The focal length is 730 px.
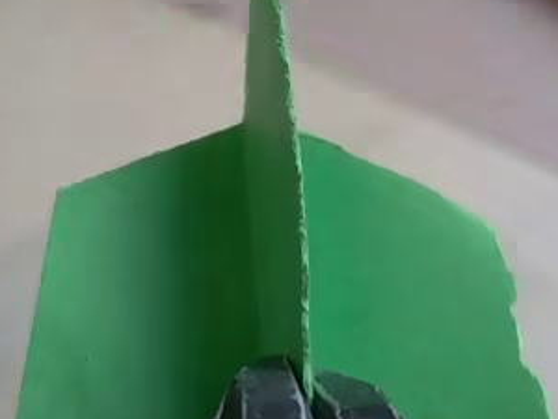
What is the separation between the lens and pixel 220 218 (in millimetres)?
139

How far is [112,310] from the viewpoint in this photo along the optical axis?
0.13m

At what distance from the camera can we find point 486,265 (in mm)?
151

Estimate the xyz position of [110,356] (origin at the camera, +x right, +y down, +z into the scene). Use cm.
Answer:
(-2.9, 2.5, 12.3)

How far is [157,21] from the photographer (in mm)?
353

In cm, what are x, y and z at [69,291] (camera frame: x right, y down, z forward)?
(-4.0, 1.5, 13.6)

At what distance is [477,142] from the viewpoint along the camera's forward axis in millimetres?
275

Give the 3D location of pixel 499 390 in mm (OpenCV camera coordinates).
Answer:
(40, 32, 129)

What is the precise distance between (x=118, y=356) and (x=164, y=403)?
0.01 metres

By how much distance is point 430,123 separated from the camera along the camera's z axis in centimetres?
28.4

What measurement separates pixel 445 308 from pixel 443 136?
0.499ft

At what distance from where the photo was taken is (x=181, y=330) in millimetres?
123

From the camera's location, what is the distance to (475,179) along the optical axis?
10.17 inches

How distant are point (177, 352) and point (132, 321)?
0.040 ft

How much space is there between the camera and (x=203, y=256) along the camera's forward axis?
13.3cm

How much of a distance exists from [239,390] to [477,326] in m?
0.07
